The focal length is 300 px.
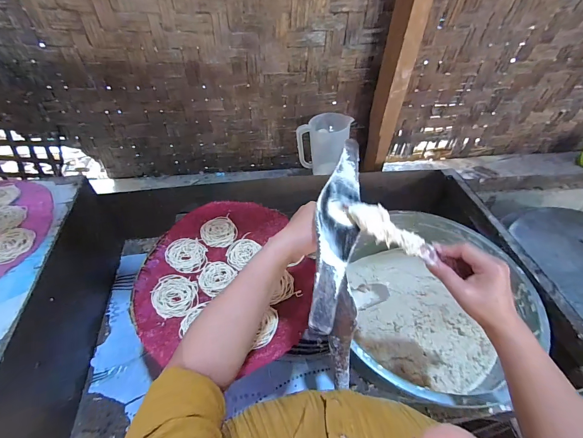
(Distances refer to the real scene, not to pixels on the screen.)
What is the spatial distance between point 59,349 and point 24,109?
0.568m

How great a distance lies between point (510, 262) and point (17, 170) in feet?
4.160

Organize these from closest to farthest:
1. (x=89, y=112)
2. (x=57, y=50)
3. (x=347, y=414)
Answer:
(x=347, y=414)
(x=57, y=50)
(x=89, y=112)

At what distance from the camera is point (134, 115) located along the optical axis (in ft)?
2.566

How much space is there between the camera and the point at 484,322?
35.8cm

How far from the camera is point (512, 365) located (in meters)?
0.348

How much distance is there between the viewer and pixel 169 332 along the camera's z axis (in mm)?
489

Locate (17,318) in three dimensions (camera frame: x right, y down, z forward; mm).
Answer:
(-426, 155, 469)

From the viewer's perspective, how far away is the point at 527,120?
0.971 m

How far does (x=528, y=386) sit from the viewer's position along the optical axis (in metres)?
0.337

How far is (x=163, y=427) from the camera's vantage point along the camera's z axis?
10.39 inches

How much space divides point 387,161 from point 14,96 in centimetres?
103.0

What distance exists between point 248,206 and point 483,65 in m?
0.743

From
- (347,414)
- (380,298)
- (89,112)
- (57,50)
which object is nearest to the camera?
(347,414)

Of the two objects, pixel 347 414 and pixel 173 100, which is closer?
pixel 347 414

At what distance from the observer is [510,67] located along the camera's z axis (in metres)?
0.838

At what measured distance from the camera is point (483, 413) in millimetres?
588

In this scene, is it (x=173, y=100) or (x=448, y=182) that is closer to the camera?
(x=173, y=100)

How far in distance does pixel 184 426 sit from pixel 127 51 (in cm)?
72.4

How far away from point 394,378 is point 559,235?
656 millimetres

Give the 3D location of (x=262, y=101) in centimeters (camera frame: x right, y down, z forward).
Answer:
(-7.6, -30.9, 79.7)

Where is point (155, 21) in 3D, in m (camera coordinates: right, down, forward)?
(-0.280, -0.407, 0.623)

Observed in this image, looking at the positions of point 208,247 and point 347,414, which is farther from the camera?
point 208,247
